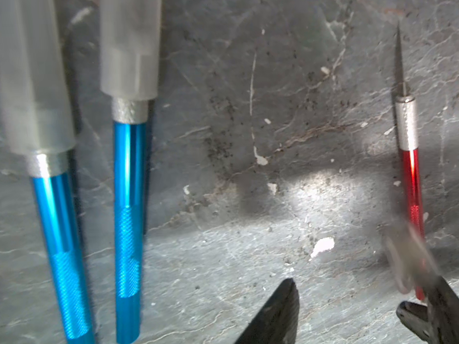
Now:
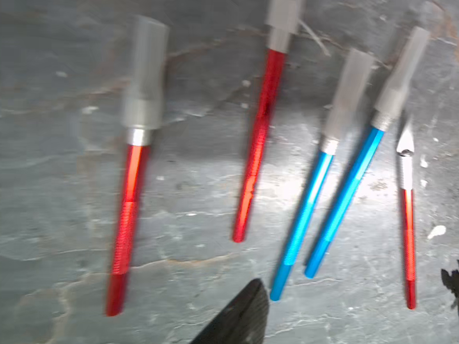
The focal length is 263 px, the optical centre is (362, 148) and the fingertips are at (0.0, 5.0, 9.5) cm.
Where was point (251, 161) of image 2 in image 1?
out of view
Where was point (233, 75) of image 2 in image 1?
out of view
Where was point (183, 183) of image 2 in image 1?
out of view
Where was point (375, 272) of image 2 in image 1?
[244, 310]
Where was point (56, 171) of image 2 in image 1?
out of view
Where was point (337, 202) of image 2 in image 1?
[118, 238]
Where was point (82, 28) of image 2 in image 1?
out of view
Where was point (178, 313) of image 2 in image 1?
out of view
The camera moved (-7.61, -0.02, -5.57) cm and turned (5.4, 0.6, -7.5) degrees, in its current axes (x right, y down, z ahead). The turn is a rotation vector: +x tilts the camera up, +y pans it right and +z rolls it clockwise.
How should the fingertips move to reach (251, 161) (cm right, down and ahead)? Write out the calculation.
In image 1: out of view, so can't triangulate
Estimated depth ≈ 12.3 cm
Right of the camera = (x - centre x) · depth / focal length = (251 - 362) · 12.3 / 263 = -5.2 cm
Down from the camera = (y - centre y) · depth / focal length = (161 - 148) · 12.3 / 263 = 0.6 cm
From the fingertips = (right, down, depth) - fingertips = (-5.2, 0.6, 12.3) - (0.0, 5.0, 9.5) = (-5.2, -4.4, 2.8) cm
Between the fingers? no
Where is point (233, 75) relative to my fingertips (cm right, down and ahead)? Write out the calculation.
In image 1: out of view, so can't triangulate
Estimated depth ≈ 11.6 cm
Right of the camera ≈ -5.7 cm
Down from the camera ≈ -3.0 cm
From the fingertips = (right, down, depth) - fingertips = (-5.7, -3.0, 11.6) - (0.0, 5.0, 9.5) = (-5.7, -8.0, 2.1) cm
Between the fingers? no
